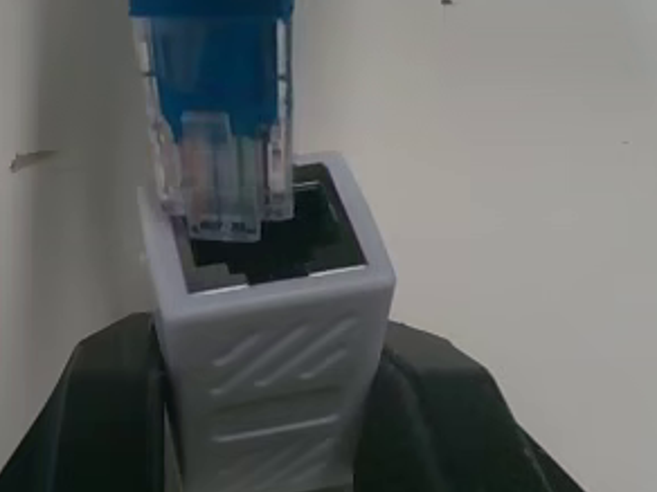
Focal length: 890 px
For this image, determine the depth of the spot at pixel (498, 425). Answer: Close to 3.0 in.
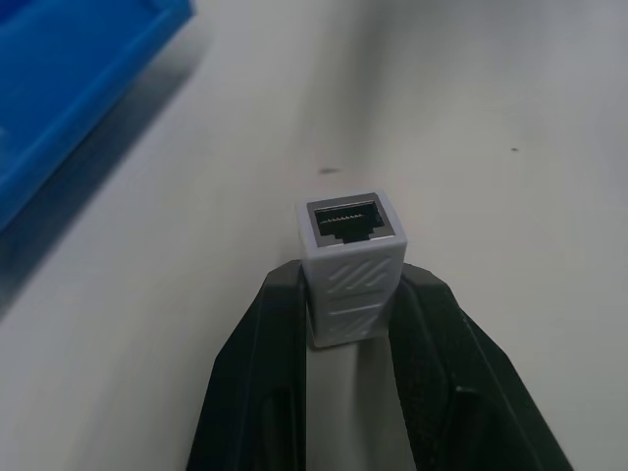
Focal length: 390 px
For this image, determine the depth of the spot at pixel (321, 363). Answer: Close to 3.8 in.
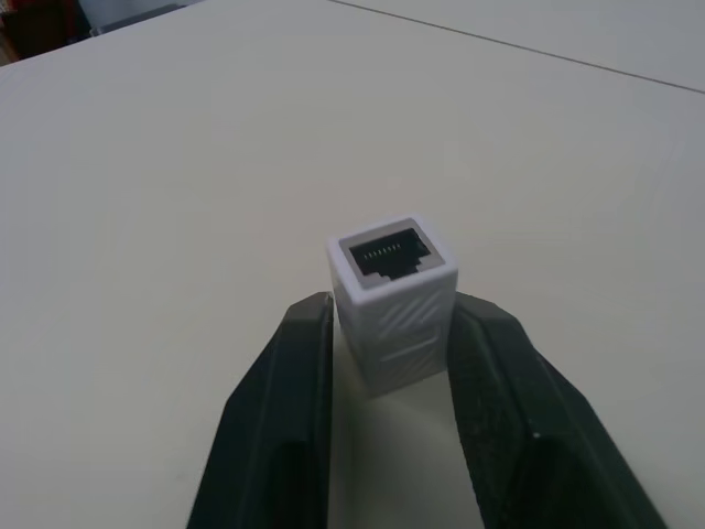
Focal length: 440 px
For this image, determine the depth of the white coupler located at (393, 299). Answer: Close to 3.1 in.
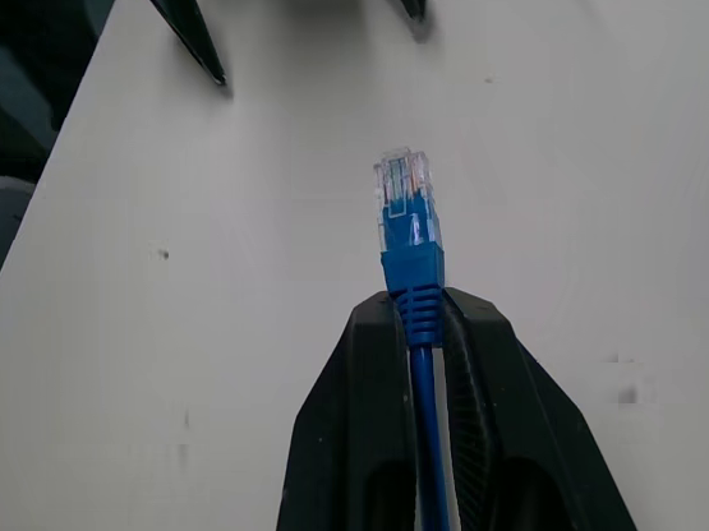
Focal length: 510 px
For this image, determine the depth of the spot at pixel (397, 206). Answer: Close to 4.6 in.
